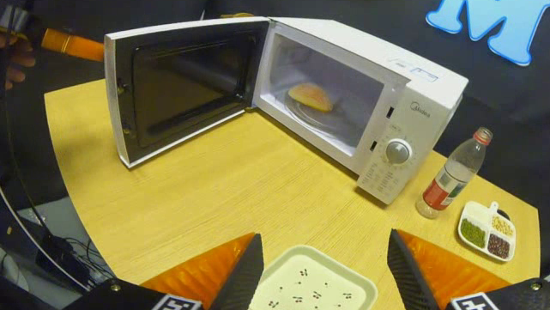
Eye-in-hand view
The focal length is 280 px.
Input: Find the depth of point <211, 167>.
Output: Approximately 50.8 centimetres.
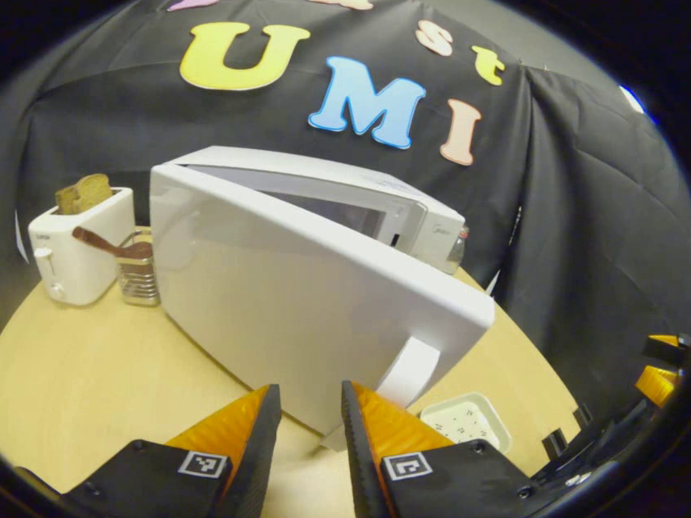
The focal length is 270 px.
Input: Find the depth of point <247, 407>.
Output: Approximately 10.0 centimetres.
